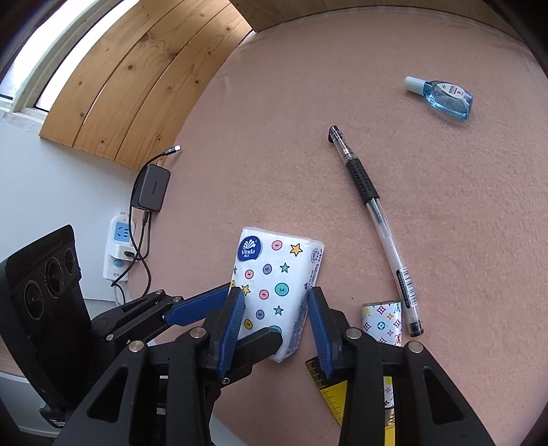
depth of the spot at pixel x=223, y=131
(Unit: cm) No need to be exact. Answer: 23 cm
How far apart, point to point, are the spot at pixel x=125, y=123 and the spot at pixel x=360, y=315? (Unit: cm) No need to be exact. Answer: 40 cm
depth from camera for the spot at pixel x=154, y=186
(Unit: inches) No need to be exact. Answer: 10 in
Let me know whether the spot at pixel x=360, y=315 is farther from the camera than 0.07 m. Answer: yes
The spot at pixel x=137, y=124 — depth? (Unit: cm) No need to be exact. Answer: 26 cm
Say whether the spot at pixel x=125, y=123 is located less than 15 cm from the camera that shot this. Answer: no
